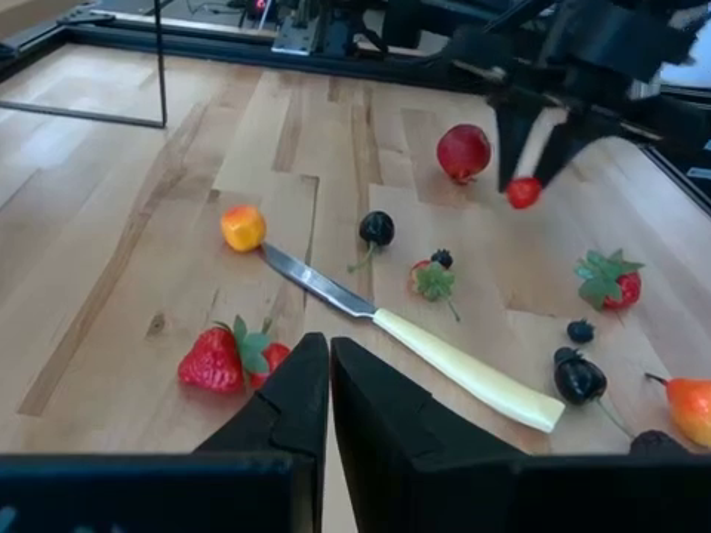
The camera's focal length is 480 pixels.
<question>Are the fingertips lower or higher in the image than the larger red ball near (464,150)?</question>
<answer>In the image, the fingertips appear lower than the larger red ball near (464,150).</answer>
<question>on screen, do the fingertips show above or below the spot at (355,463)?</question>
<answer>In the photo, the fingertips are above the spot at (355,463).</answer>
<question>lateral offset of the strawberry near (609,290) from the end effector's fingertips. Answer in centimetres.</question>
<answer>It's 20.3 centimetres right.</answer>
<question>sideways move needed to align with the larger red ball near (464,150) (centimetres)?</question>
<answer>Something like 14.7 centimetres right.</answer>
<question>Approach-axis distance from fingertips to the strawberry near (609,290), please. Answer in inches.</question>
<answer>Something like 7.7 inches.</answer>
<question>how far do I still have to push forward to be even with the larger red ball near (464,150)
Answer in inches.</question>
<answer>The larger red ball near (464,150): 13.4 inches.</answer>
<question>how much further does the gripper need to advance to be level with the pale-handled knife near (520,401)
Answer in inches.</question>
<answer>Approx. 4.3 inches.</answer>
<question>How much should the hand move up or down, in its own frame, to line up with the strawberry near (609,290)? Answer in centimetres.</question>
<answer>It's 6.4 centimetres down in the gripper's frame.</answer>
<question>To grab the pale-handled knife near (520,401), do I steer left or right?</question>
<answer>right</answer>
